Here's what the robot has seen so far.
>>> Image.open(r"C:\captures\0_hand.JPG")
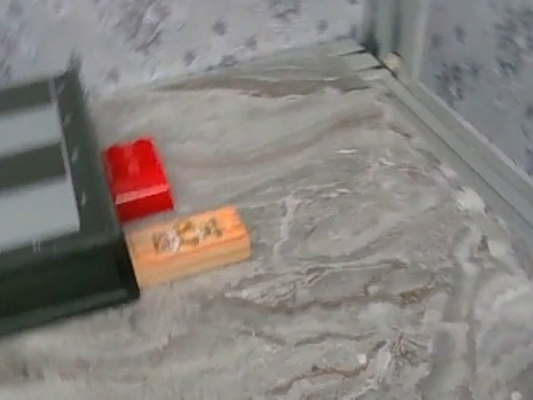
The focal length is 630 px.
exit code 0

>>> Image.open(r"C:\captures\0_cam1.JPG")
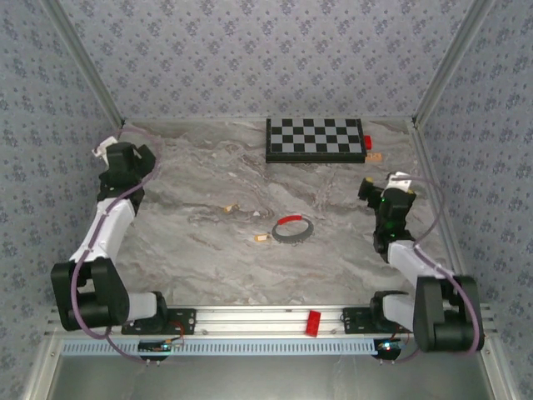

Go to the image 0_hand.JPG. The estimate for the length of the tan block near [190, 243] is two inches.
